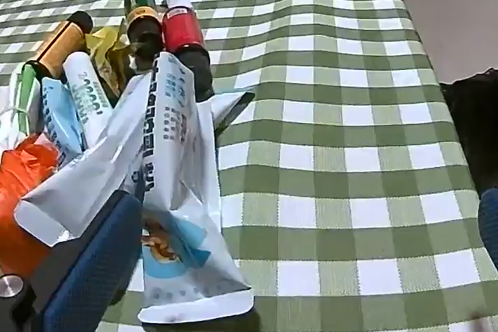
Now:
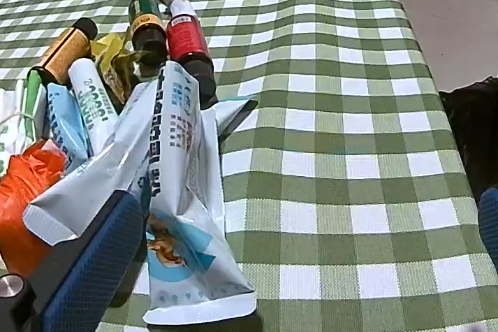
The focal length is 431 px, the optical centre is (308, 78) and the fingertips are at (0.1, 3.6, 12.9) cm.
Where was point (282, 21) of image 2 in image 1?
[279, 12]
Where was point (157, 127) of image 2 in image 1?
[151, 120]
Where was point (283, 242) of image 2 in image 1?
[280, 238]
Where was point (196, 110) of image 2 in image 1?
[191, 102]
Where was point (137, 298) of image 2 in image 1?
[131, 296]
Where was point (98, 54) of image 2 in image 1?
[93, 47]
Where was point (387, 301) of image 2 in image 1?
[388, 297]
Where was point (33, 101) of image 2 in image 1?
[27, 96]
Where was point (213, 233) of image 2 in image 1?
[209, 228]
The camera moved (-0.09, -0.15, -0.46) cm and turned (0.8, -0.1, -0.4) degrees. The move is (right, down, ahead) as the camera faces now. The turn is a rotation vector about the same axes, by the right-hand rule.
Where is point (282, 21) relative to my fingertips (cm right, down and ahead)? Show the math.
In image 1: (279, 12)
Lens distortion: small
With the camera's turn undone = (279, 12) rotated by (-0.8, 0.1, 0.4) degrees = (280, 18)
Shift in y = 18 - 21 = -3 px, too small to triangulate
Depth by eye: about 29.2 cm
Right of the camera = (x - centre x) * depth / focal length = (282 - 308) * 29.2 / 431 = -1.8 cm
Down from the camera = (y - centre y) * depth / focal length = (21 - 78) * 29.2 / 431 = -3.9 cm
Offset = (right, down, depth) - fingertips = (-1.8, -3.9, 29.2) - (0.1, 3.6, 12.9) = (-1.9, -7.5, 16.3) cm
Between the fingers? no
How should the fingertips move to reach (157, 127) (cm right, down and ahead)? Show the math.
In image 1: (151, 120)
Lens distortion: small
With the camera's turn undone = (151, 120) rotated by (-0.8, 0.1, 0.4) degrees = (151, 125)
Shift in x = 151 - 157 = -6 px, too small to triangulate
Depth by eye: about 16.3 cm
Right of the camera: about -6.0 cm
Down from the camera: about 1.9 cm
Offset = (right, down, depth) - fingertips = (-6.0, 1.9, 16.3) - (0.1, 3.6, 12.9) = (-6.1, -1.7, 3.4) cm
Between the fingers? no
